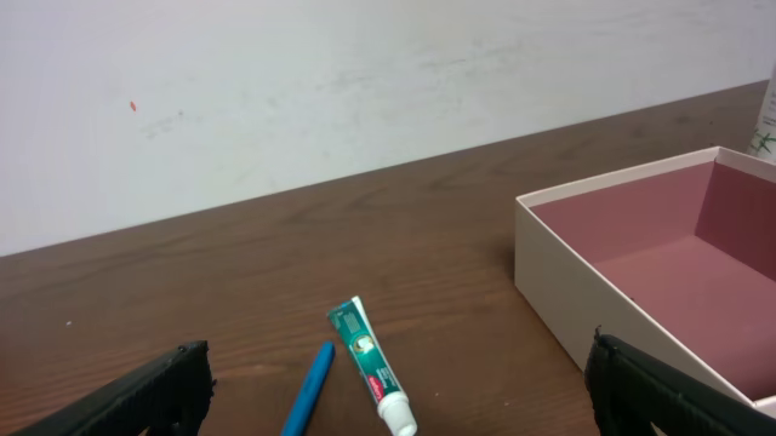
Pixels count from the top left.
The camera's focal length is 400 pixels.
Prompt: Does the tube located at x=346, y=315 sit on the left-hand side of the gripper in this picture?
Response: yep

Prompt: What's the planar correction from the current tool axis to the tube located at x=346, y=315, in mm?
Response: 38 millimeters to the left and 151 millimeters down

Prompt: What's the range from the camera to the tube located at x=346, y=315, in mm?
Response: 338 millimeters

